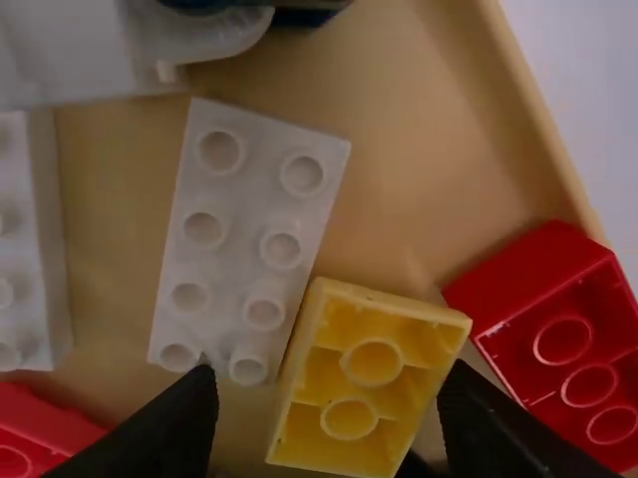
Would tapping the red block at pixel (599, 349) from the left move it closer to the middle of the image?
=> no
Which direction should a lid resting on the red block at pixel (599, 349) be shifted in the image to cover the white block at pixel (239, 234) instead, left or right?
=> left
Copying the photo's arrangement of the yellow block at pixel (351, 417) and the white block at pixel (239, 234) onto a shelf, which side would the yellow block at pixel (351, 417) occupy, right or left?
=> right
